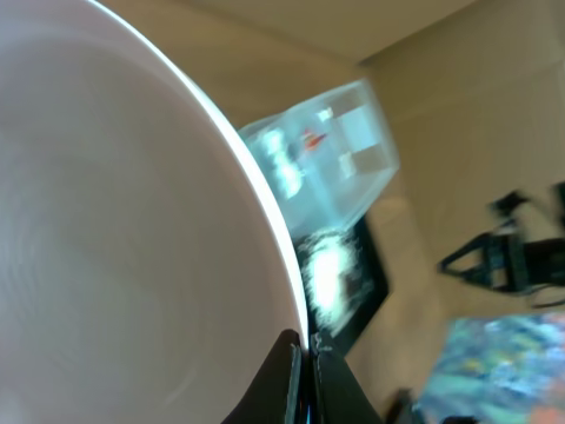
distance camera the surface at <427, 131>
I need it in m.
1.028 m
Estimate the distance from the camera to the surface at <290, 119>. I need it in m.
0.493 m
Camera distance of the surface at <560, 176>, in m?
0.878 m
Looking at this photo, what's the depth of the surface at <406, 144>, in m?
1.070 m
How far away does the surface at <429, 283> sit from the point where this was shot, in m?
1.050 m
